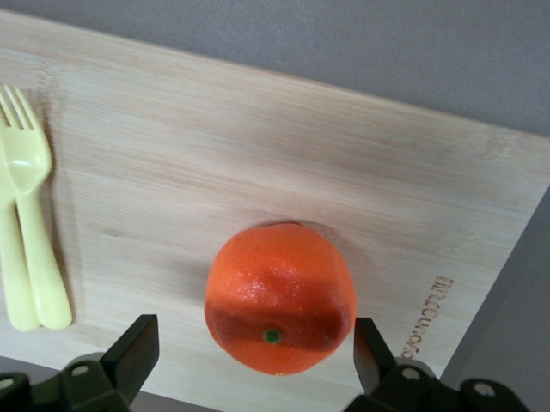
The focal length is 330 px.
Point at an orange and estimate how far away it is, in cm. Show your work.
Pixel: (278, 301)
Edges: (225, 244), (333, 352)
Apparent size = sqrt((333 - 225)^2 + (352 - 244)^2) = 153 px
Real size ≈ 7.3 cm
Depth = focal length * real size / apparent size = 330 * 7.3 / 153 = 15.7 cm
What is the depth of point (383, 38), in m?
0.159
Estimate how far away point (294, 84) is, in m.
0.160
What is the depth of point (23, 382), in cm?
9.8
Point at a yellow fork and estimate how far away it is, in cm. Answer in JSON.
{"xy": [27, 249], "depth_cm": 20.1}
